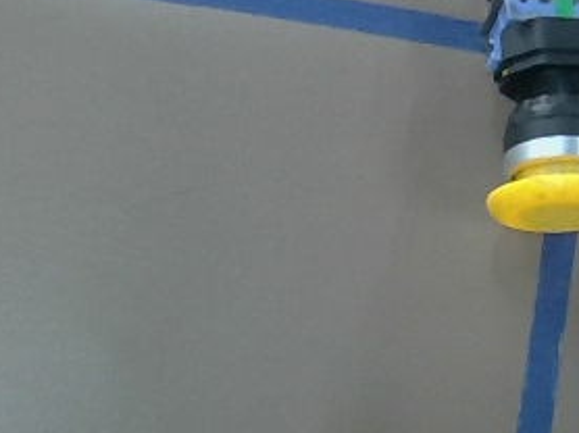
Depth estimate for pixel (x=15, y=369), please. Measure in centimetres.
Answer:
Depth: 27.3 centimetres.
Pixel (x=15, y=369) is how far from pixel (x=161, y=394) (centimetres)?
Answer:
Approximately 4.1 centimetres.
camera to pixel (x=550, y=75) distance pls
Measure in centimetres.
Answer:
26.8 centimetres, roughly.
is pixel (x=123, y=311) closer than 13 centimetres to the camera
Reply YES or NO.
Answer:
NO
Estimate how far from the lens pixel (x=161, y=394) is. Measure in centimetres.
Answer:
Estimated at 27.1 centimetres.
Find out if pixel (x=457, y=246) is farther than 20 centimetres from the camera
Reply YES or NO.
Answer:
YES
